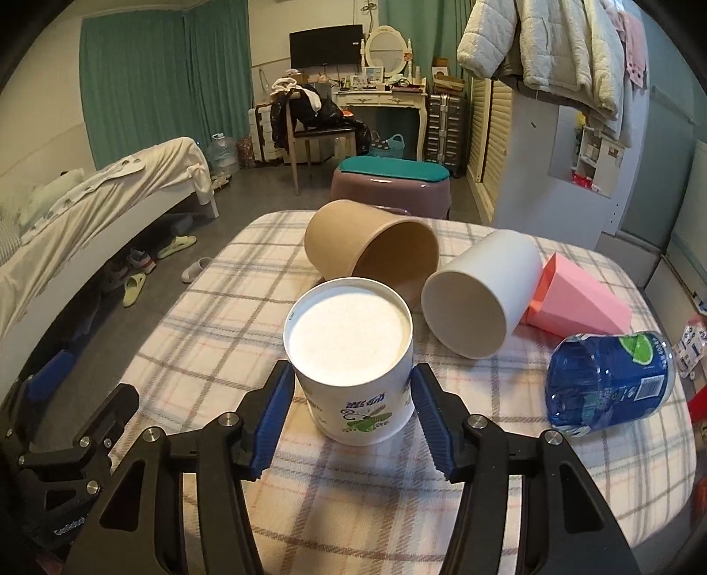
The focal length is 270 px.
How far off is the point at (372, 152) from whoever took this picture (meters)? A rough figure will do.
1.58 m.

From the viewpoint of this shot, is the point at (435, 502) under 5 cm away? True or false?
False.

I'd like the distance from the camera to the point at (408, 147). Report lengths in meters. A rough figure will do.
2.08 m.

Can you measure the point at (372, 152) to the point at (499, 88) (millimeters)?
934 mm.

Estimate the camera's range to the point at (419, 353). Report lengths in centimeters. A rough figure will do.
20 cm.

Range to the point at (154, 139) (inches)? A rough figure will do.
83 in.

